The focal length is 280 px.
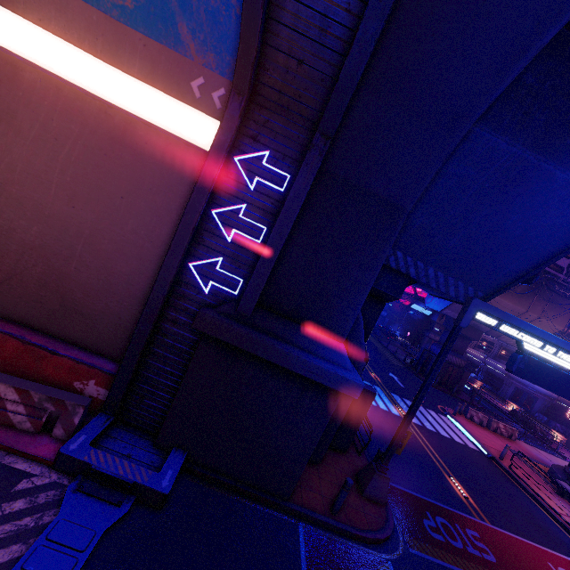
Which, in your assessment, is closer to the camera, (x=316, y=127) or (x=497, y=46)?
(x=497, y=46)

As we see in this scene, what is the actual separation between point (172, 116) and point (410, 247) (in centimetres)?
821

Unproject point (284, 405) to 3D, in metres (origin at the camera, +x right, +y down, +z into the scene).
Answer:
(-0.01, 3.12, 7.37)

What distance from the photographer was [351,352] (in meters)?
9.16

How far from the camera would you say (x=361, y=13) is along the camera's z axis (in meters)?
4.96

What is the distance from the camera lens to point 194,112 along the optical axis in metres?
7.50

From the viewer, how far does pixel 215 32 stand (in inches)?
243

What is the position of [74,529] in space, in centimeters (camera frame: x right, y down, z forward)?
(-383, 444, 518)

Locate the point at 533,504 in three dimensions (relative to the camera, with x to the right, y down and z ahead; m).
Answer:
(12.71, 11.21, 14.55)

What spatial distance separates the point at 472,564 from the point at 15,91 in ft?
59.6

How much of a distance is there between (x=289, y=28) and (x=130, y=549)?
1035 centimetres

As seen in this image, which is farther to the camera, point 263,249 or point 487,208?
point 487,208

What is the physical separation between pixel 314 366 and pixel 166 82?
7.71 metres

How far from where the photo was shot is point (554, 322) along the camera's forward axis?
92.2 feet

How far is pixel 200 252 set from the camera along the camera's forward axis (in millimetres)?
7238

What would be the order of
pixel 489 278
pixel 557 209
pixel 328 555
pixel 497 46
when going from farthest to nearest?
pixel 489 278 > pixel 557 209 > pixel 328 555 > pixel 497 46

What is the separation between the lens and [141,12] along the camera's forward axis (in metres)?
6.19

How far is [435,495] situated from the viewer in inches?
450

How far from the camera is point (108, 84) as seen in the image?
24.1ft

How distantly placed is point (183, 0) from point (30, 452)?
10.0 m

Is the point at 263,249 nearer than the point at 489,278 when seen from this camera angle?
Yes

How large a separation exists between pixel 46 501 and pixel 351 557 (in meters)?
7.03

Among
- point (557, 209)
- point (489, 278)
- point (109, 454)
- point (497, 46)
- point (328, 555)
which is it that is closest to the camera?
point (497, 46)
